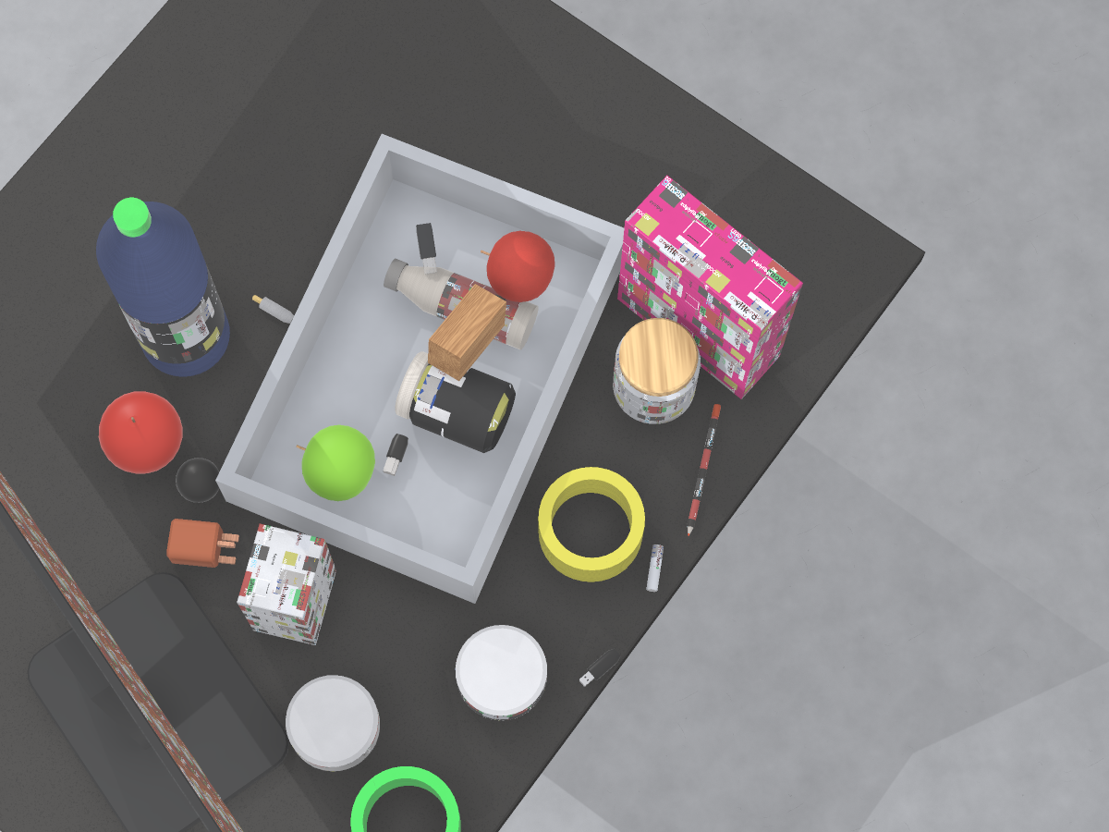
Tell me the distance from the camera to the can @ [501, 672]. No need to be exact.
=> 210 centimeters
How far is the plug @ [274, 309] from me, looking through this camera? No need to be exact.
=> 222 centimeters
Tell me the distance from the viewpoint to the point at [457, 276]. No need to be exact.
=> 220 centimeters
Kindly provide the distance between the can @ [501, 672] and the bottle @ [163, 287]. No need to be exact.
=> 47 centimeters
